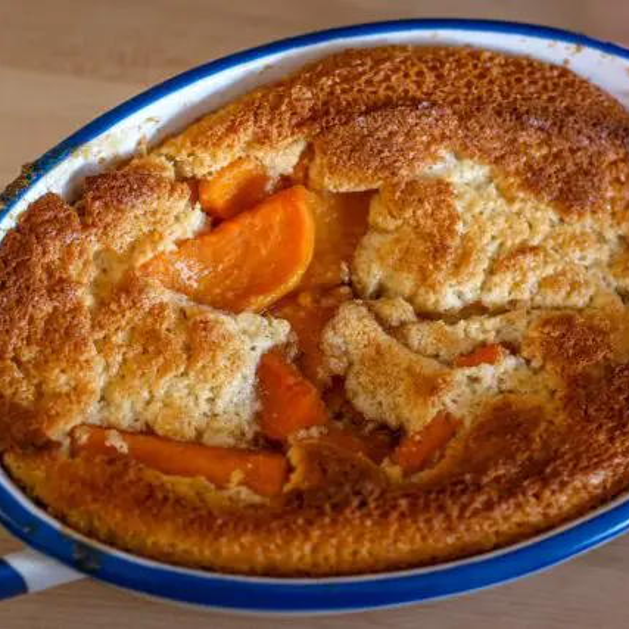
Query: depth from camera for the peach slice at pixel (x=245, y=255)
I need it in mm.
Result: 492
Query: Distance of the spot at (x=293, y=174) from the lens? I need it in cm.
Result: 50.8
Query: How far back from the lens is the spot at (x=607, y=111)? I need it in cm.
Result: 51.6
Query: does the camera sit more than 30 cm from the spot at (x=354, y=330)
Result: Yep.
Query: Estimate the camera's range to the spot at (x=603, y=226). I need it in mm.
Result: 496
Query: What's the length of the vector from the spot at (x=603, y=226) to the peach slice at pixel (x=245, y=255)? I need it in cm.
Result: 11.3
